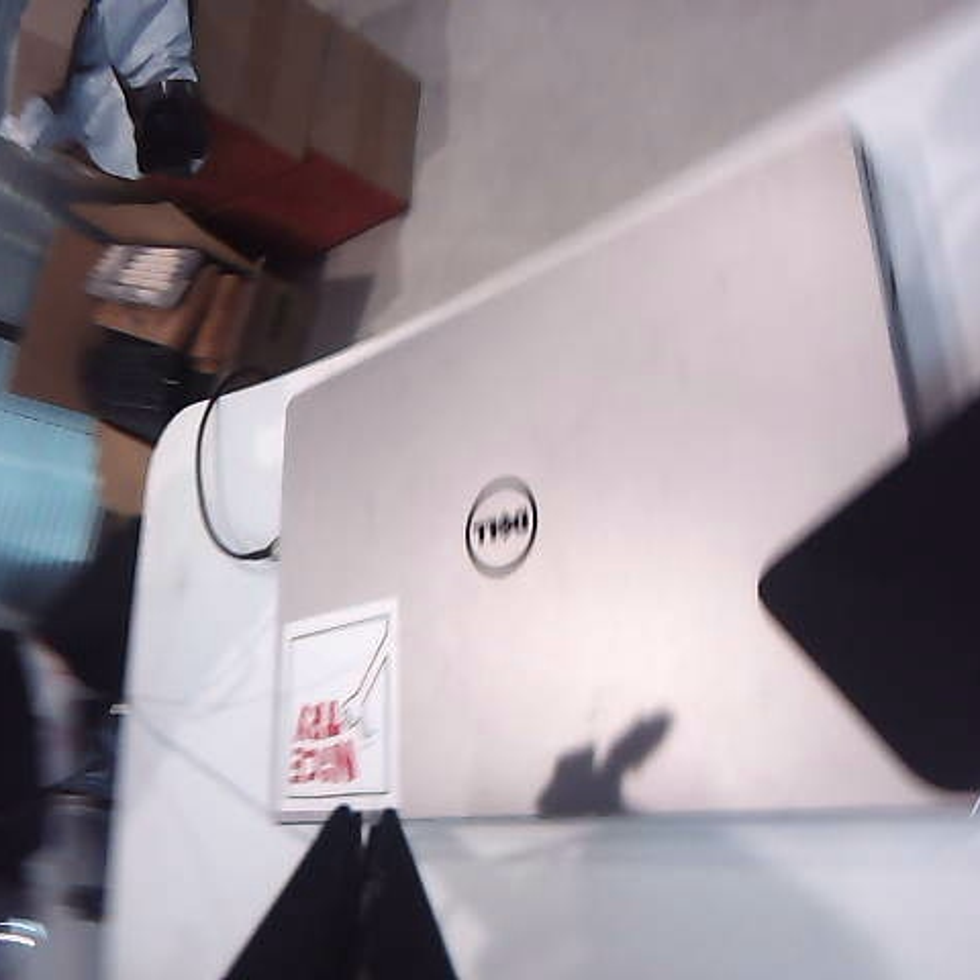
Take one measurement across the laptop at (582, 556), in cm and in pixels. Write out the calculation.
Physical size ≈ 22.5 cm
Edge pixels: (538, 265), (622, 811)
Size in pixels = √((622 − 538)² + (811 − 265)²) = 552 px
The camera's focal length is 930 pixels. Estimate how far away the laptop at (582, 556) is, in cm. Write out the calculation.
Distance from the camera = focal length × physical size / size in pixels = 930 × 22.5 / 552 = 37.9 cm
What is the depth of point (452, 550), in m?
0.402
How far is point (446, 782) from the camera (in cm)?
37.4
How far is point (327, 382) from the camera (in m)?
0.501
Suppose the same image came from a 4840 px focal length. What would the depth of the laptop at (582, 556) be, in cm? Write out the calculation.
Distance from the camera = focal length × physical size / size in pixels = 4840 × 22.5 / 552 = 197.3 cm
